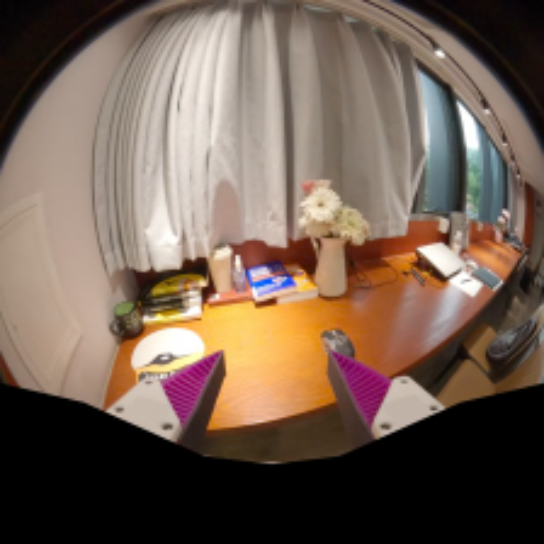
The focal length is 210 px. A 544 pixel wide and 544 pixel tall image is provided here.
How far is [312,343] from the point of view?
1.791 ft

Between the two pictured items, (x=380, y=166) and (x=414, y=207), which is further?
(x=414, y=207)

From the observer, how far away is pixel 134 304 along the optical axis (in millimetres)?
568

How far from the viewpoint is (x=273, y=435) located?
912mm

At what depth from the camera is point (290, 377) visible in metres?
0.451

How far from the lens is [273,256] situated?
883 millimetres

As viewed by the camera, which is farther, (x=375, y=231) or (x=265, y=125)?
(x=375, y=231)

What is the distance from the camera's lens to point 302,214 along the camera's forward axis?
0.704 meters

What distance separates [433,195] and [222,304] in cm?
151.4

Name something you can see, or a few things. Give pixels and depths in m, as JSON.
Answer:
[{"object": "white box", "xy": [224, 270], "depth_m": 0.719}, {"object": "laptop", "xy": [443, 258], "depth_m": 0.835}, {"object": "wooden desk", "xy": [268, 353], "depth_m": 0.524}, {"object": "small dark mouse", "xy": [336, 343], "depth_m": 0.496}, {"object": "round disc", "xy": [166, 355], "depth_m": 0.503}]

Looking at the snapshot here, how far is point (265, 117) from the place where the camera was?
1.742ft

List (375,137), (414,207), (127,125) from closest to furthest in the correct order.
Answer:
(127,125)
(375,137)
(414,207)

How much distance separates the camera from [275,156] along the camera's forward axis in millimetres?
572

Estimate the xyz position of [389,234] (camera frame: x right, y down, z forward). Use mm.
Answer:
(508, -160, 812)

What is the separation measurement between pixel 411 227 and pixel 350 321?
2.554 ft

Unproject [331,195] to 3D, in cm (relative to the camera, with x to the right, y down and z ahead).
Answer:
(17.1, -22.0, 57.3)

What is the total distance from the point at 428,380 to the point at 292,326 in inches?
44.90

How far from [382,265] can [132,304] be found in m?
1.065
